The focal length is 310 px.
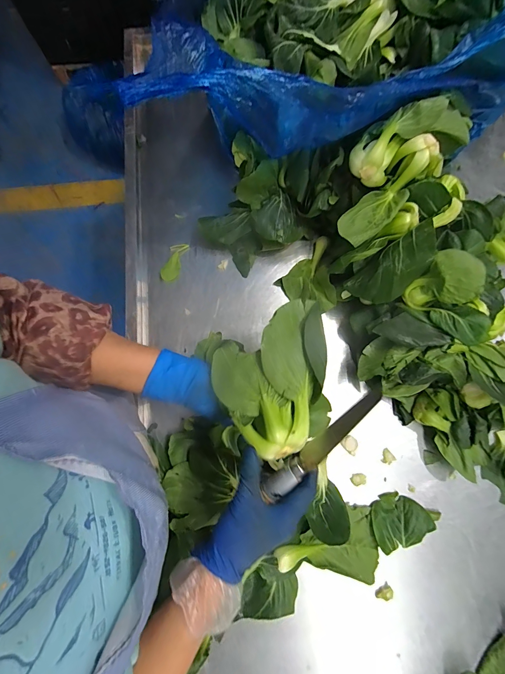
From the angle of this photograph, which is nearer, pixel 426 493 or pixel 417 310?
pixel 417 310

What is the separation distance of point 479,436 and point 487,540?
146 millimetres

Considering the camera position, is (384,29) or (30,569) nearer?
(30,569)

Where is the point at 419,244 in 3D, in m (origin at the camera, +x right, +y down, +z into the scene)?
(0.202, -0.112, 0.374)

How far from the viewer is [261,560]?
1.348ft

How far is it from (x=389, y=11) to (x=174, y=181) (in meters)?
0.40

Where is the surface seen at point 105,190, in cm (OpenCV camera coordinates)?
(-70.3, -70.0, 148.1)

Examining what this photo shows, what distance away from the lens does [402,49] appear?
45.3 cm

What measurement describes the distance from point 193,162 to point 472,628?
0.82m

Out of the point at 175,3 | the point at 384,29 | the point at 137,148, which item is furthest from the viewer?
the point at 137,148

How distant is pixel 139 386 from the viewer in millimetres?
362

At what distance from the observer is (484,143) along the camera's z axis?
569 millimetres

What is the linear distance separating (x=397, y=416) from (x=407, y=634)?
0.29m

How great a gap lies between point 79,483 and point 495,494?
1.796 ft

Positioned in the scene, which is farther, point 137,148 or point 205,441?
point 137,148

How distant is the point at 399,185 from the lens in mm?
418

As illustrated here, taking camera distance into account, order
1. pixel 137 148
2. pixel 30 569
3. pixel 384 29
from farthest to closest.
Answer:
pixel 137 148 > pixel 384 29 > pixel 30 569

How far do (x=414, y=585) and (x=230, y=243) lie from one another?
0.57m

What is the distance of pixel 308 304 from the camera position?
0.37m

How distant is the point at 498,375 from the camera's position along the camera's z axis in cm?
41.2

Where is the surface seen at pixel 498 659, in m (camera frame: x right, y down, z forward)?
(0.321, 0.421, 0.404)

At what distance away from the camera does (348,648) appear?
41.2 centimetres

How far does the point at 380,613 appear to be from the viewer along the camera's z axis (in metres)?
0.42
